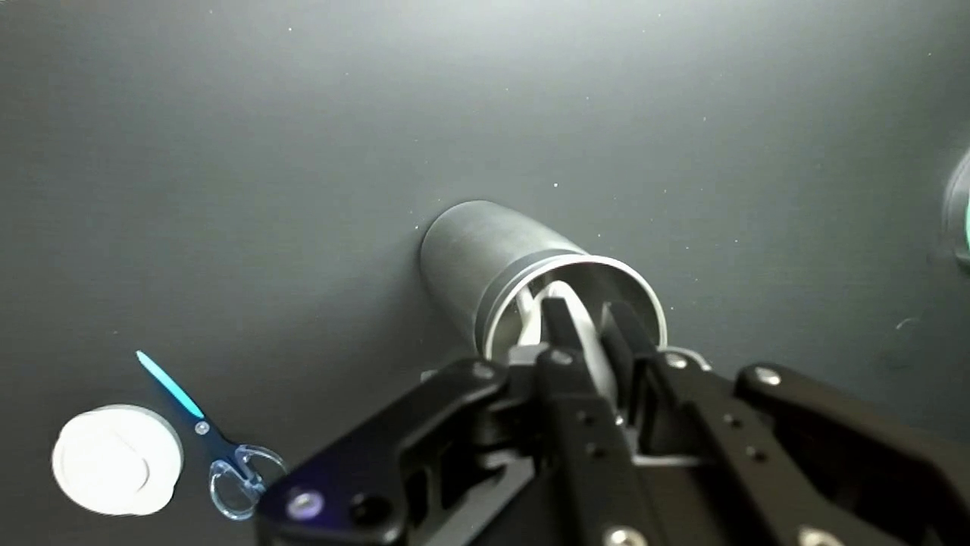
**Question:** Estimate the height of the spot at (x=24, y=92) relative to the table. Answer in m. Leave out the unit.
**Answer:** 0.000

